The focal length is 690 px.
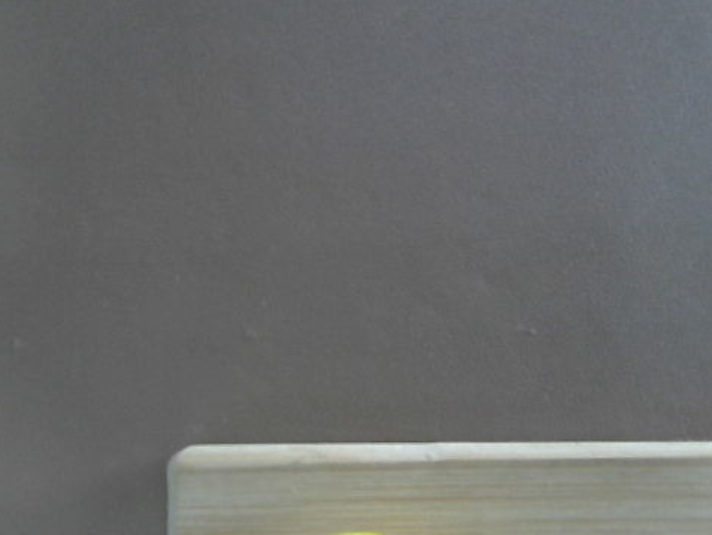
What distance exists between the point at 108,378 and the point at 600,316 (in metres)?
0.137

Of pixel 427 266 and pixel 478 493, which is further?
pixel 427 266

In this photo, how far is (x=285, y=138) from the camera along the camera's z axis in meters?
0.198

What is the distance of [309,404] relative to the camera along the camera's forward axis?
0.618 ft

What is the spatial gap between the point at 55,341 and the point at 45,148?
2.21 inches

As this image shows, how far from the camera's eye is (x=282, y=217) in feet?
0.641

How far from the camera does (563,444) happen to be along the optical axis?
175 mm

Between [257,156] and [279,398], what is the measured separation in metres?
0.069

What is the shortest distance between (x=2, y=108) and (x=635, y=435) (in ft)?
0.660

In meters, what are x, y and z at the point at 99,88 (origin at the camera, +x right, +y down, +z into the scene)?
(-0.075, -0.052, 0.200)

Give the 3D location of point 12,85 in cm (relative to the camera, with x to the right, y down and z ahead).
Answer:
(-10.2, -5.4, 20.0)

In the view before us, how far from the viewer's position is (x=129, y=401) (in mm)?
189

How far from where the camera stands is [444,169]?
7.75 inches

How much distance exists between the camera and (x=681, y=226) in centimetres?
19.4

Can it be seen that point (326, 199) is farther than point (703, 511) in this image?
Yes

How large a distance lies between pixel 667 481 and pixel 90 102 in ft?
0.608

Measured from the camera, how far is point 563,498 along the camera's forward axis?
169mm

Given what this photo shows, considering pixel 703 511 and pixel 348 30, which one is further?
pixel 348 30

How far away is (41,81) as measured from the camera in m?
0.200

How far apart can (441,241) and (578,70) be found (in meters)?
0.063

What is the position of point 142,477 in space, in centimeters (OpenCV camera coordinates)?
(-5.8, 5.7, 18.7)
